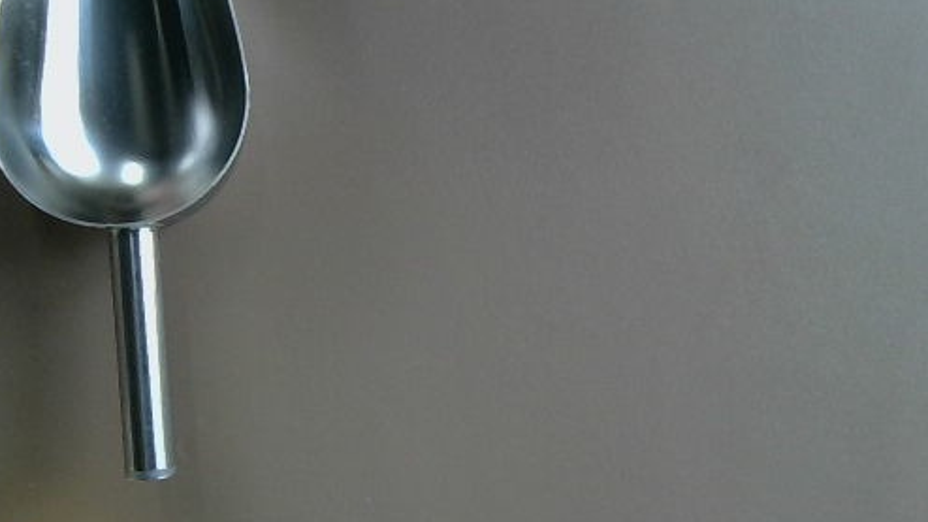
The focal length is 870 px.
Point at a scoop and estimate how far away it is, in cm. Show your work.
Pixel: (117, 85)
Opposite edges: (8, 179), (221, 179)
Span in the image = 221 - 8 = 213 px
Physical span: about 7.7 cm
Distance from the camera = focal length * physical span / span in the image = 870 * 7.7 / 213 = 31.5 cm
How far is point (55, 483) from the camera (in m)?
0.382
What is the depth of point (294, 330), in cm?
37.7
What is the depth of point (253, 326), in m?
0.376
